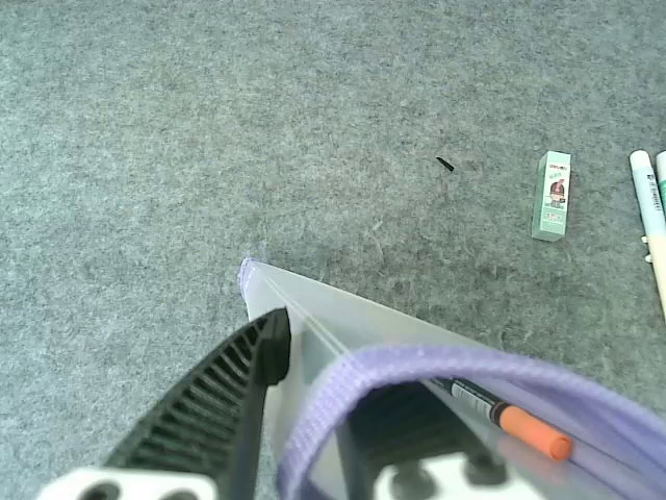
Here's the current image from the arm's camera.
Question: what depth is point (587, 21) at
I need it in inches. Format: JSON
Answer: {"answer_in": 11.4}

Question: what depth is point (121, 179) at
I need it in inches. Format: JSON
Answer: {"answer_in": 10.6}

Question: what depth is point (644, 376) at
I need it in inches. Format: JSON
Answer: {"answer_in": 11.2}

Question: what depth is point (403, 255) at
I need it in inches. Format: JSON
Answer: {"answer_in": 10.9}

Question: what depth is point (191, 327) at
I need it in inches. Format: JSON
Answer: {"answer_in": 10.6}

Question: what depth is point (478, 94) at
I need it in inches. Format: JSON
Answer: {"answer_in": 11.2}

